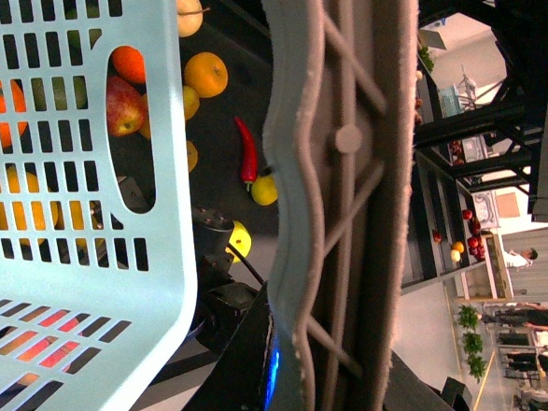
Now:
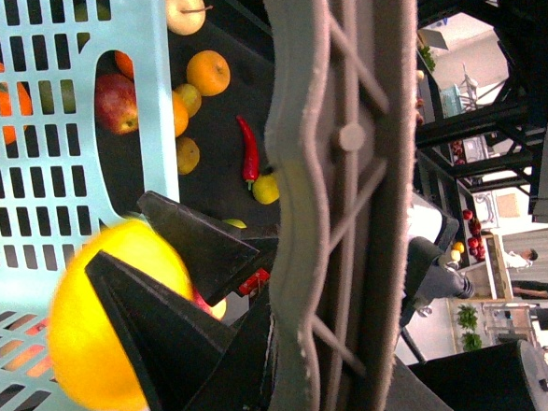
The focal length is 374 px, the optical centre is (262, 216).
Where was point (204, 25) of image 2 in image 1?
[202, 27]
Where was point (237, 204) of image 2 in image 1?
[236, 205]
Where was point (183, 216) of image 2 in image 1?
moved
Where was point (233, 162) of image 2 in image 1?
[232, 164]
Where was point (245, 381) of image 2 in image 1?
on the gripper
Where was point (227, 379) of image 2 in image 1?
on the gripper
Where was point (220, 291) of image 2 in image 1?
moved
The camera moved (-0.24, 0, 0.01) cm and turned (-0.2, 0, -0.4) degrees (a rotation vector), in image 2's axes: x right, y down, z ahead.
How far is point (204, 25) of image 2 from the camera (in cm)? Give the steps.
Match in image 1: (202, 27)
Lens distortion: small
Corrected for the turn = (202, 27) rotated by (0.2, 0, 0.4) degrees = (203, 25)
Disparity in x = 203 − 204 = -1 px, too small to triangulate
Depth ≈ 75.1 cm
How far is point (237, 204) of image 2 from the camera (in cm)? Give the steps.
Match in image 1: (236, 205)
Lens distortion: small
Corrected for the turn = (236, 205) rotated by (0.2, 0, 0.4) degrees = (236, 204)
Disparity in x = 236 − 237 = -1 px, too small to triangulate
Depth ≈ 74.9 cm
